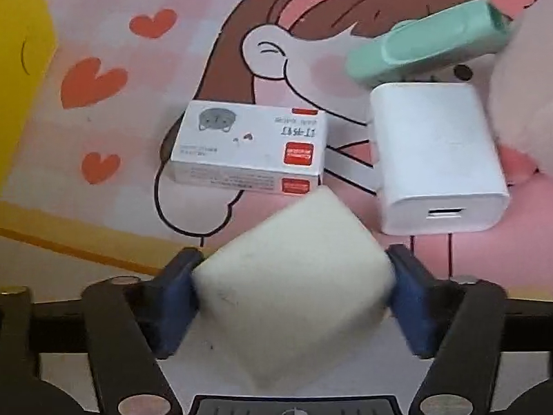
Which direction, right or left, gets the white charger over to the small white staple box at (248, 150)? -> left
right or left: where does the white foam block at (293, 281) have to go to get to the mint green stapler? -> right
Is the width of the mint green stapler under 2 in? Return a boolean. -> true
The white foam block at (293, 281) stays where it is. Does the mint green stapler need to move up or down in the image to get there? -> down
